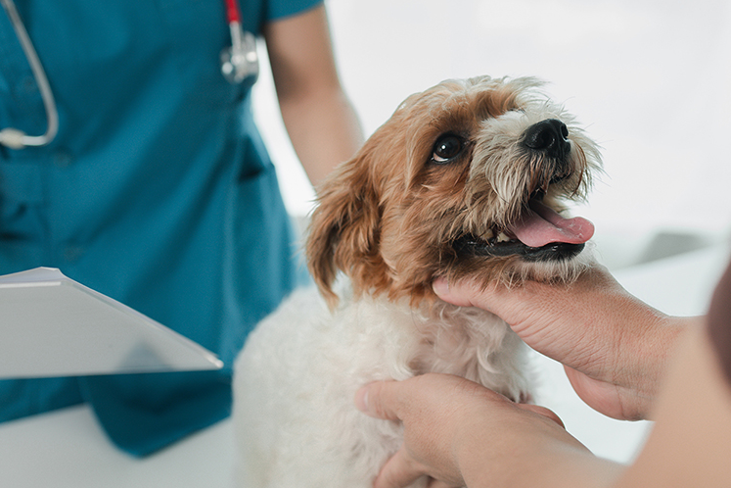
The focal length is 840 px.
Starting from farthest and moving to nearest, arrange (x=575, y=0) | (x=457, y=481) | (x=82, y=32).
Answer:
(x=575, y=0) > (x=82, y=32) > (x=457, y=481)

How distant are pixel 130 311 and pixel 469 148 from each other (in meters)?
0.36

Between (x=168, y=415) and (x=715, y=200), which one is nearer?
(x=168, y=415)

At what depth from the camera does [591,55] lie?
2.54 meters

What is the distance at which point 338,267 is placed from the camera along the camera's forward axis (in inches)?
35.9

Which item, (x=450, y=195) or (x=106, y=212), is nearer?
(x=450, y=195)

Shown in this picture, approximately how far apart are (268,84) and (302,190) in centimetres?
45

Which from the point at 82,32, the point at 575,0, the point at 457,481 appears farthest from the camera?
the point at 575,0

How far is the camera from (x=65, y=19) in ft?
3.86

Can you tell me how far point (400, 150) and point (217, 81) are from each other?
51cm

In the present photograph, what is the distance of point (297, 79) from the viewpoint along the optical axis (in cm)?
134

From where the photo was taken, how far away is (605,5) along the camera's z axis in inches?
98.1

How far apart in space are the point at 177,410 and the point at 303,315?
1.14 ft

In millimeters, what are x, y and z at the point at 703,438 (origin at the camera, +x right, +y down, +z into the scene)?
(148, 85, 382)

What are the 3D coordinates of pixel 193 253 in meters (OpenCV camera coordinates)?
(-0.27, 0.01, 1.30)

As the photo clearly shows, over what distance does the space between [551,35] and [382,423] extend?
1.90 meters

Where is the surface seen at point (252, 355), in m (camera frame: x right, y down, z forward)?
(-0.15, 0.14, 1.09)

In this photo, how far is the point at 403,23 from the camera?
2509mm

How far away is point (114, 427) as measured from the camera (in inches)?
46.5

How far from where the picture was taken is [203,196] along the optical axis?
4.24 feet

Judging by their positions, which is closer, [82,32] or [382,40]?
[82,32]

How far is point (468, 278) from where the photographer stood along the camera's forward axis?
32.5 inches

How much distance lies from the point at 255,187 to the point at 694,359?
104 centimetres
